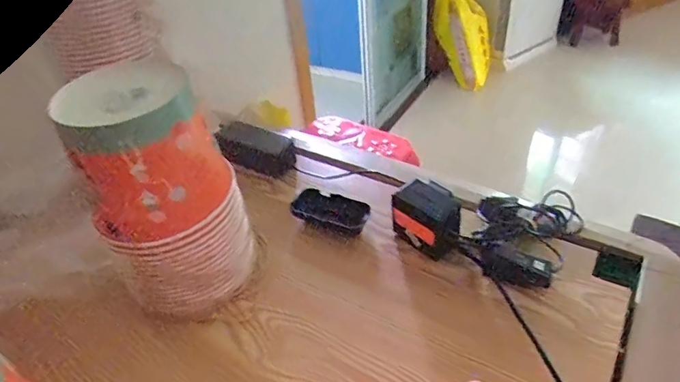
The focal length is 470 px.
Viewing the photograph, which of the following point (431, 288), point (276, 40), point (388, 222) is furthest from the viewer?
point (276, 40)

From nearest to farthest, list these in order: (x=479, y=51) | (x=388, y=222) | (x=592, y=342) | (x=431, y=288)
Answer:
(x=592, y=342), (x=431, y=288), (x=388, y=222), (x=479, y=51)

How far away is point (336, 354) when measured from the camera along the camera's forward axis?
0.506 metres

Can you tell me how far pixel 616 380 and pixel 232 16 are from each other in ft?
4.386

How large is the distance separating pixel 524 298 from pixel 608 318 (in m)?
0.090

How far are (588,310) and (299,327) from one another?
12.61 inches

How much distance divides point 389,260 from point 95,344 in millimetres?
352

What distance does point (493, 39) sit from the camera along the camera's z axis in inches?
101.49

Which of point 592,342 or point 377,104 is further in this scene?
point 377,104

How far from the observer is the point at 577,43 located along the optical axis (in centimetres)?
231.8

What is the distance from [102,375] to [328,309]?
0.823ft

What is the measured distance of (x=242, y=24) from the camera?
1.435 meters

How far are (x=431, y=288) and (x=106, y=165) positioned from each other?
37.2cm

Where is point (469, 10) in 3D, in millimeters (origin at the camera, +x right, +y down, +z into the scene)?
(618, -862, 2264)

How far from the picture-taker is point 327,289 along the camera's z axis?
1.900ft

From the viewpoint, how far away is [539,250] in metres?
0.552

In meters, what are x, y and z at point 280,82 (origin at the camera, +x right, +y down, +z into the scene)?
(-0.193, -0.349, 1.530)

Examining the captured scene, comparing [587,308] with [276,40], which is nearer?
[587,308]

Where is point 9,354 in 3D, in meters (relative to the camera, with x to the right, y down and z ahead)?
(-0.355, 0.175, 0.508)

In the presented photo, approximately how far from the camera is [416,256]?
1.946 ft

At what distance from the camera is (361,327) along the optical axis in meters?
0.531

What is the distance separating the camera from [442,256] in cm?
57.6
